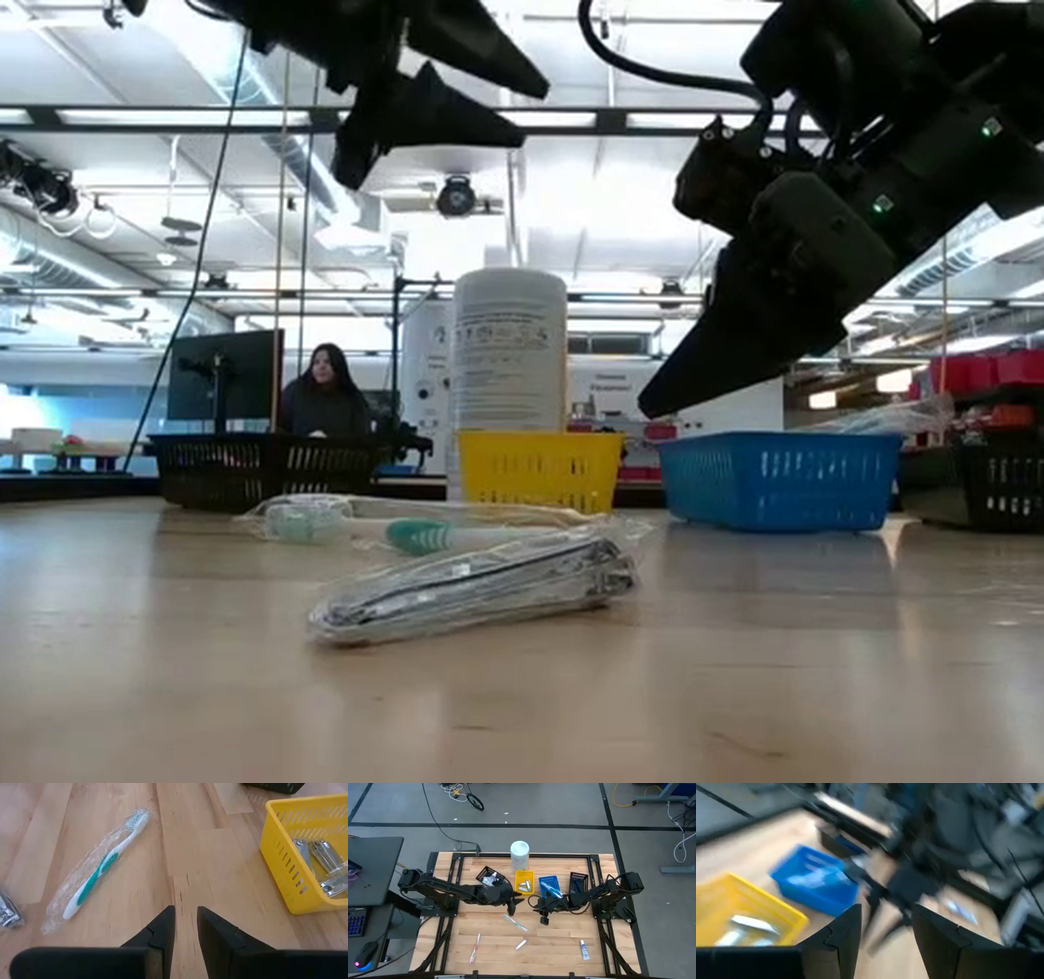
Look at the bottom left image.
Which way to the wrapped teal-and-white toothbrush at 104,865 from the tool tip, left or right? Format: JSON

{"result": "left"}

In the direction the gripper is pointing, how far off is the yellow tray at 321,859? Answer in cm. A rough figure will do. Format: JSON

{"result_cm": 10}

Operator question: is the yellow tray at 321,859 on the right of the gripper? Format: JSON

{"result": true}

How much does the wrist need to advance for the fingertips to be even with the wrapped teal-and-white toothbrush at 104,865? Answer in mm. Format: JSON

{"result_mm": 95}

